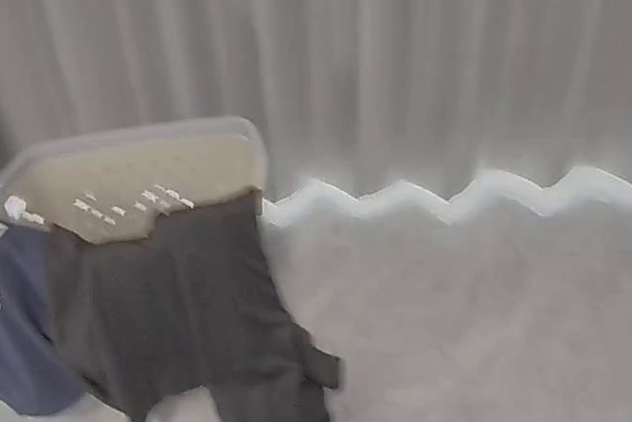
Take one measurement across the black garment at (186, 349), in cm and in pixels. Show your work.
Physical size ≈ 30.3 cm
Endpoints: (72, 371), (301, 328)
Size in the image = √((301 − 72)² + (371 − 328)²) = 233 px
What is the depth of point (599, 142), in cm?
97.8
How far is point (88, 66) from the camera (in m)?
1.000
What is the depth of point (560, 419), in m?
0.620
